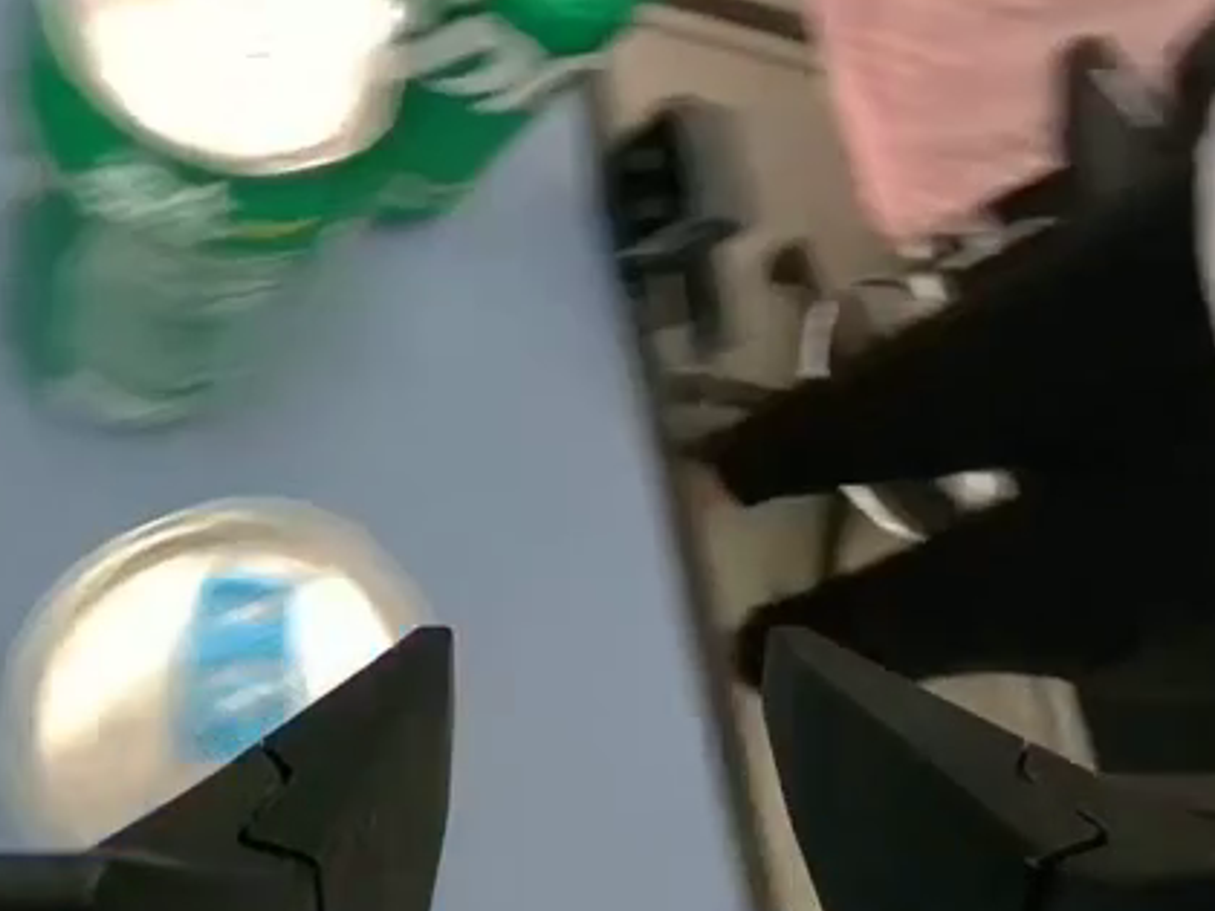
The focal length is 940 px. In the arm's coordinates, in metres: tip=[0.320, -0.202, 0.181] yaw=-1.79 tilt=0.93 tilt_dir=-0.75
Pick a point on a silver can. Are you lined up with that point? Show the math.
Silver can: at (206, 672)
Going straight down, the gripper lands at: (192, 804)
Gap right in the image ≈ -0.035 m
Gap up in the image ≈ 0.004 m
Image right, in the arm's axes = (cos(yaw), sin(yaw)) = (cos(-1.79), sin(-1.79)) = (-0.217, -0.976)
Image up, in the arm's axes = (-sin(yaw), cos(yaw)) = (0.976, -0.217)
Move = gap right × image right + gap up × image up = -0.035 × (-0.217, -0.976) + 0.004 × (0.976, -0.217) = (0.011, 0.033) m
Target = tip + move = (0.320, -0.202) + (0.011, 0.033) = (0.331, -0.169) m
Distance to move = √(0.011² + 0.033²) = 0.035 m
Lined up (within 0.02 m)? 0.035 ≥ 0.02, so no
